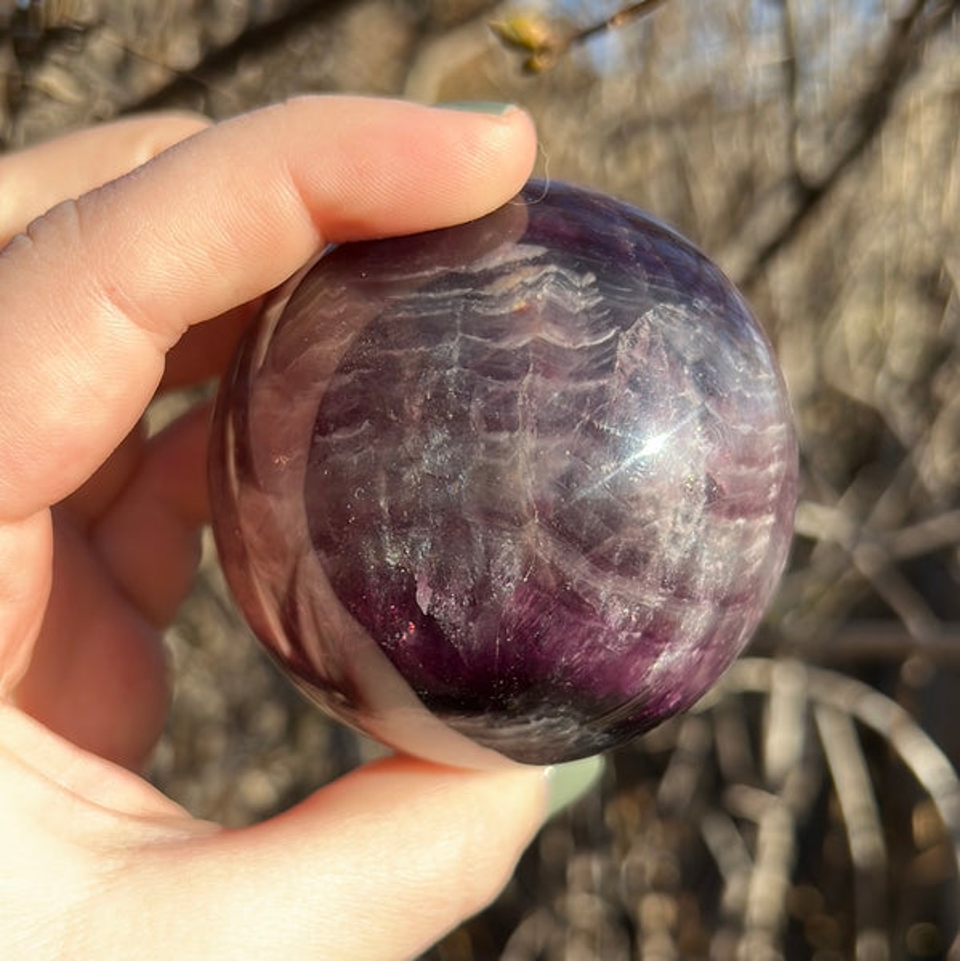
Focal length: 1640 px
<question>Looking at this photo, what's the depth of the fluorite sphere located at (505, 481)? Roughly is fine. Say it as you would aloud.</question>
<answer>Seven inches</answer>
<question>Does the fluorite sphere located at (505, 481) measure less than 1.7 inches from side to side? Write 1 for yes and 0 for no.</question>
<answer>0</answer>
